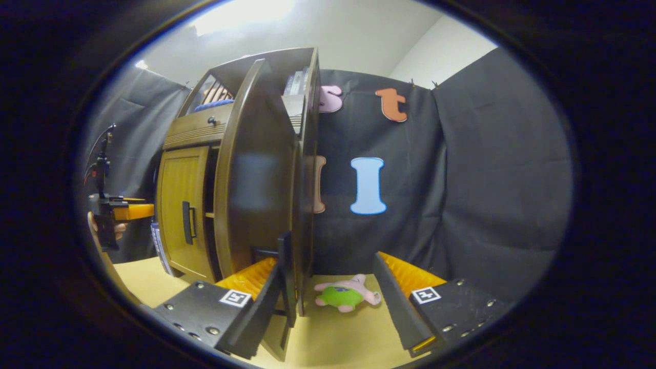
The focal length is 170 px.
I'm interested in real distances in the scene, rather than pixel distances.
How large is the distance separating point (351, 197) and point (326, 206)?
0.423 ft

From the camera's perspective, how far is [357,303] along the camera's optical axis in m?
0.41

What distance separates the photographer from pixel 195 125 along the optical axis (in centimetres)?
37.1

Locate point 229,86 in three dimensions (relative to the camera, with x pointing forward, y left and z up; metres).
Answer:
(0.694, 0.607, 0.709)

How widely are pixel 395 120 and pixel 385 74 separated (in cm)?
192.7

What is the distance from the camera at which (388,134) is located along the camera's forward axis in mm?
820

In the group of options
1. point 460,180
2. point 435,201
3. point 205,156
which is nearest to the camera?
point 205,156

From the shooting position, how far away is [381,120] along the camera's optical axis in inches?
32.31

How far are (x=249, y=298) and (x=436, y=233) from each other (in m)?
1.01

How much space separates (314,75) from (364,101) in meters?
0.45

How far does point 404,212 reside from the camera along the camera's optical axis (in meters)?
0.79

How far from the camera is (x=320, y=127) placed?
80.4cm

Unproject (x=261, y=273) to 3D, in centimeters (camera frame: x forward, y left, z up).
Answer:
(10.4, 5.1, -7.5)

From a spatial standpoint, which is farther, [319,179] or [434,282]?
[319,179]

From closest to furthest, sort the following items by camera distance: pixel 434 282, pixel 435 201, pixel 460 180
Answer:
pixel 434 282 < pixel 460 180 < pixel 435 201

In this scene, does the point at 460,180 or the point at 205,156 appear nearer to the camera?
the point at 205,156

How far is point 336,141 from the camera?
802 mm

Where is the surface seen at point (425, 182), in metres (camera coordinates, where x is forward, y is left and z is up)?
(0.800, -0.538, 0.039)

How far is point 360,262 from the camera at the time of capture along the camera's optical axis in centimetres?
76.7

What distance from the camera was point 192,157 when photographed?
1.227 feet

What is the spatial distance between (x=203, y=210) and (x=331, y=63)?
2.40 m

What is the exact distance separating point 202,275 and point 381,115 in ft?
3.88

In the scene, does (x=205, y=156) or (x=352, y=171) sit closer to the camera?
(x=205, y=156)
